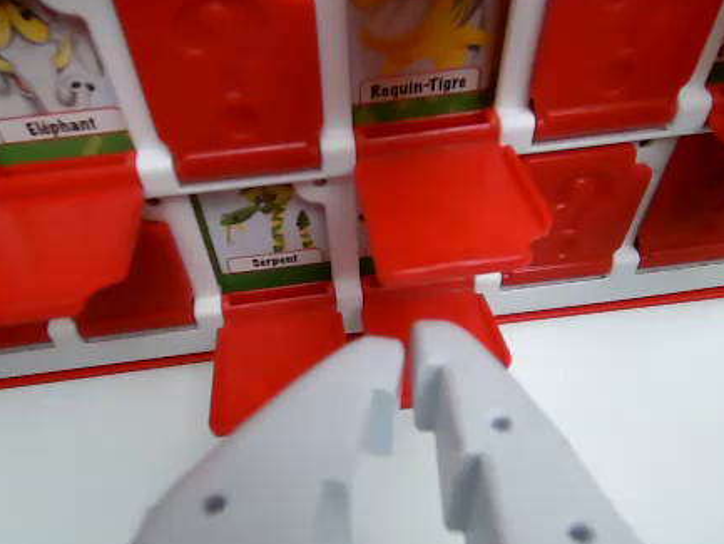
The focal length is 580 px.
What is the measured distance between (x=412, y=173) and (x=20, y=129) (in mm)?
67

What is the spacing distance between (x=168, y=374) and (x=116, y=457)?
0.024 m

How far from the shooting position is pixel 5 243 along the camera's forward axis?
0.286 ft

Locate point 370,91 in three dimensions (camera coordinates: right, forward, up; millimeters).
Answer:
(1, 102, 32)

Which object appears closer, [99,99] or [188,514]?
[188,514]

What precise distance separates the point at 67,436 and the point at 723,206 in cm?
16.2

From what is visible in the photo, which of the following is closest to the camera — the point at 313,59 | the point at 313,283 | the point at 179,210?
the point at 313,59

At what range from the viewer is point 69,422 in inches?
5.70

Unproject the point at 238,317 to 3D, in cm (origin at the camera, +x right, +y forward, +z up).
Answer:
(-2.7, 12.8, -1.0)

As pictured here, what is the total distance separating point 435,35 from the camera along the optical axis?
96 millimetres

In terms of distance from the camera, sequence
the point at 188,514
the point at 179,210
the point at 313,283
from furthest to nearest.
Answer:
the point at 313,283
the point at 179,210
the point at 188,514

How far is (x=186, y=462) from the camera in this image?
0.145 m

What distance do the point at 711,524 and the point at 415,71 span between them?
12.8cm

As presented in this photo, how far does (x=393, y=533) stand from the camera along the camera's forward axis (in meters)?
0.141

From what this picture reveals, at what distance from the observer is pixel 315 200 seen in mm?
112

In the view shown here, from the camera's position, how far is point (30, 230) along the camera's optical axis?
89 mm

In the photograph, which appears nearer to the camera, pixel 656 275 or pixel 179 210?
pixel 179 210

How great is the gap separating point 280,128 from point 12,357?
85 mm

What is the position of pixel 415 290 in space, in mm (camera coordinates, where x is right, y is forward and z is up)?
(12, 130, -4)

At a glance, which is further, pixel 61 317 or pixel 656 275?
pixel 656 275

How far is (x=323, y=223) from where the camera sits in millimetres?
124

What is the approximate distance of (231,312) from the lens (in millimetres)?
128
